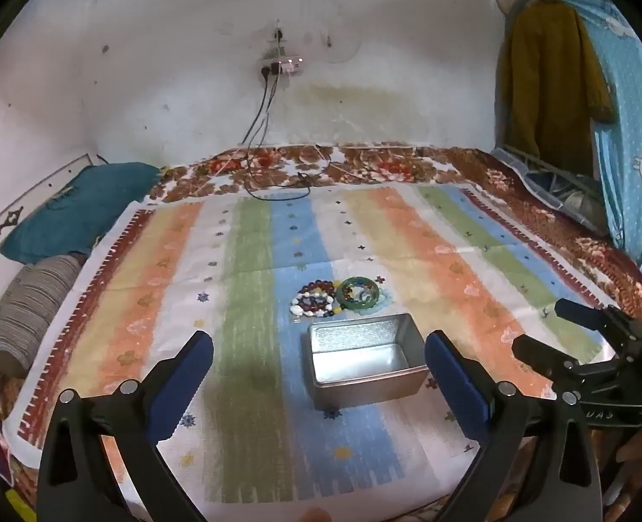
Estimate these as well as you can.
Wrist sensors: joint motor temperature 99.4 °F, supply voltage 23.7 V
(1) I want the one farther from the camera, the point at column 349, row 221 or the point at column 358, row 132.
Solution: the point at column 358, row 132
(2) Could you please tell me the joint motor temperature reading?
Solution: The joint motor temperature is 99.4 °F.
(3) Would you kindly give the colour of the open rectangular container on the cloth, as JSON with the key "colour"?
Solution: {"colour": "silver"}
(4) Tell me the distance between the floral bedspread at pixel column 399, row 160 and the striped cloth at pixel column 463, row 257. (Unit: centimeters)
Solution: 63.1 cm
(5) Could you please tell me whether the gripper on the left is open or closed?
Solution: The gripper on the left is open.
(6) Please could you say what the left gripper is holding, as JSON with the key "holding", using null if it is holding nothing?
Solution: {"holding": null}
(7) Of the floral bedspread at pixel column 399, row 160 and the striped cloth at pixel column 463, row 257, which one is farther from the camera?
Solution: the floral bedspread
